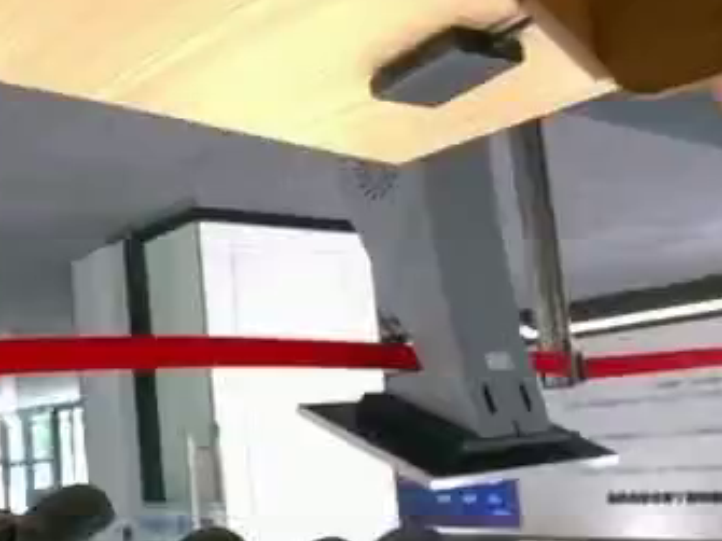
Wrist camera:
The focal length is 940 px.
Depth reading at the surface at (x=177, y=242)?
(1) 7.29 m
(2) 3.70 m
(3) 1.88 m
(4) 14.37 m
2
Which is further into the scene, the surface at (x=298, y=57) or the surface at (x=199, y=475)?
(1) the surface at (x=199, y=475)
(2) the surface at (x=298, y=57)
1
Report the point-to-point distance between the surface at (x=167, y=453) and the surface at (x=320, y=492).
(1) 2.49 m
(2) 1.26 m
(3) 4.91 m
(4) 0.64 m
4
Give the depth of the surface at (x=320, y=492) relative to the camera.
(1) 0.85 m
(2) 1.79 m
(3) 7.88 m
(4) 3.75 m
4
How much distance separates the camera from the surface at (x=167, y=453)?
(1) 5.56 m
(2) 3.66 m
2
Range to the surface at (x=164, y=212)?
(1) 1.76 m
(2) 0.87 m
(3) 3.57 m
3
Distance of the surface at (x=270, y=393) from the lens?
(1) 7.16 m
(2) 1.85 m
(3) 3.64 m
3
